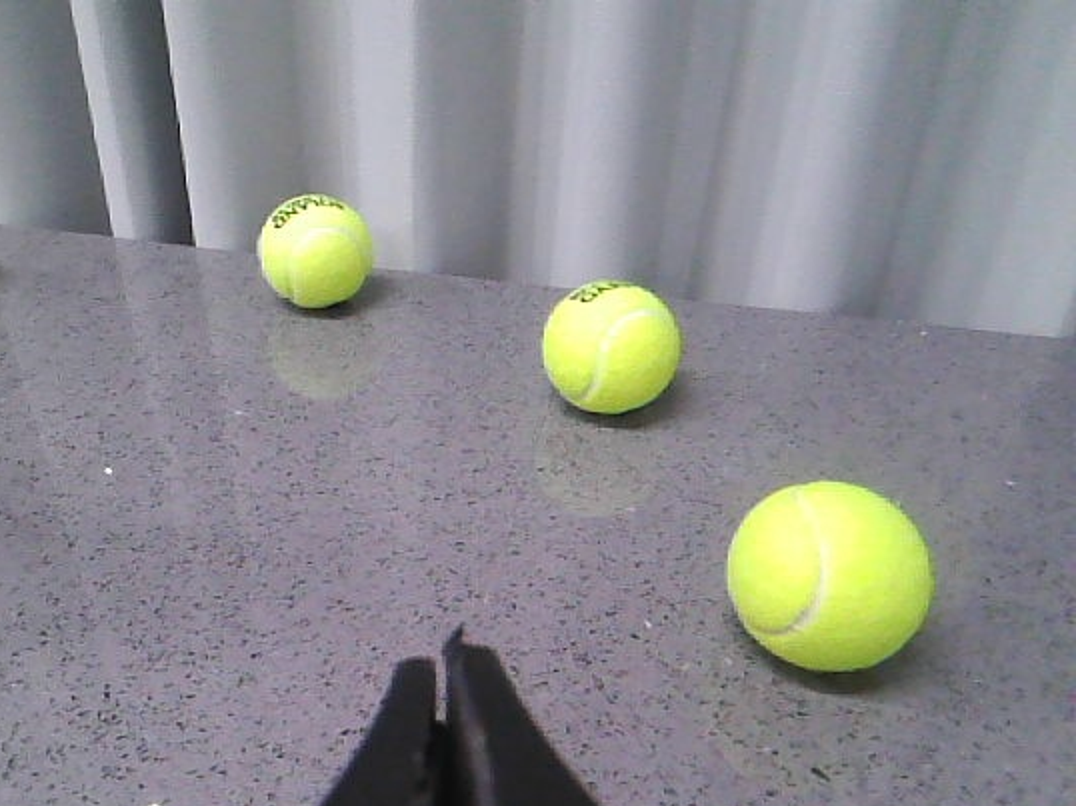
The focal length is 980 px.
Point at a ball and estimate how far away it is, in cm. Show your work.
Location: (829, 575)
Edge pixels: (761, 643), (897, 507)
Size in pixels = √((897 - 761)² + (643 - 507)²) = 192 px
Real size ≈ 6.5 cm
Depth = focal length × real size / size in pixels = 980 × 6.5 / 192 = 33.2 cm
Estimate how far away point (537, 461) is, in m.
0.465
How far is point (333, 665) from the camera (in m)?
0.352
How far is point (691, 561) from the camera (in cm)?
40.2
